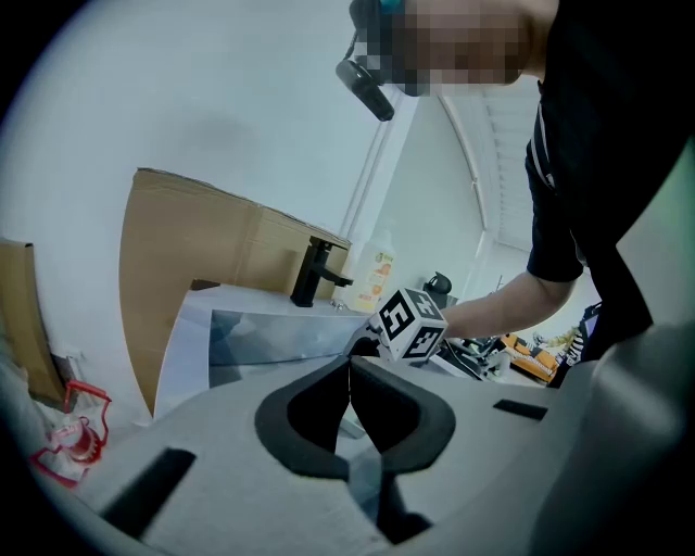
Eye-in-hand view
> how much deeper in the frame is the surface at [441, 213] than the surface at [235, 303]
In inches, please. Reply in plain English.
Compared with the surface at [235, 303], the surface at [441, 213] is farther from the lens by 40.8in.
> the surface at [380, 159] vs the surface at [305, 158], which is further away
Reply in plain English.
Looking at the surface at [380, 159] and the surface at [305, 158], the one further back is the surface at [380, 159].
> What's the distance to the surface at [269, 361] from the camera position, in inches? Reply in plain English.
In this image, the depth of the surface at [269, 361] is roughly 13.3in.
